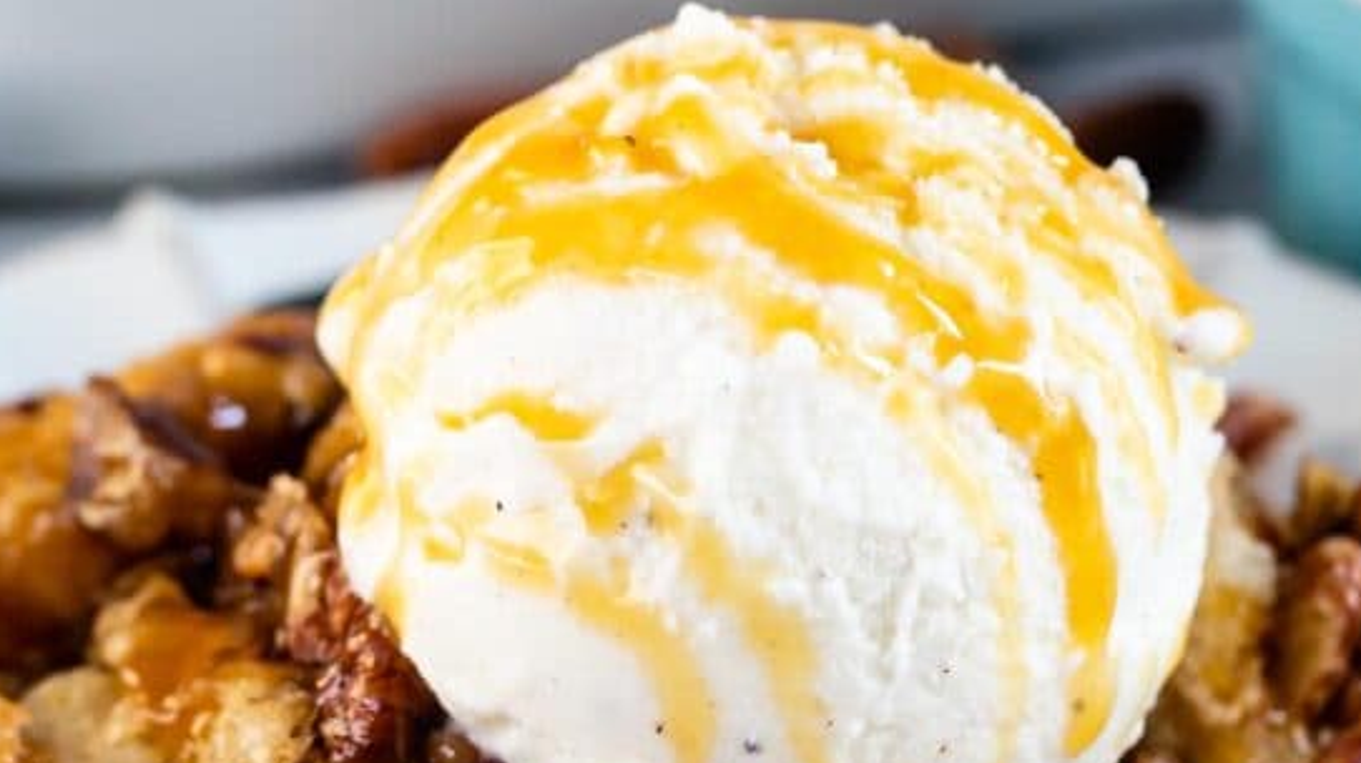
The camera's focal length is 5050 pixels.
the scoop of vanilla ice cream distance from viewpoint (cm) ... 34
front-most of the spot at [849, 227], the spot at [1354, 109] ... spot at [849, 227]
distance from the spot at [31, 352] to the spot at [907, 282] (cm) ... 12
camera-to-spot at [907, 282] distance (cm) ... 34
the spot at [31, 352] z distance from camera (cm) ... 43
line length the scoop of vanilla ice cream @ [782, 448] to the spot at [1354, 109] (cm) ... 12
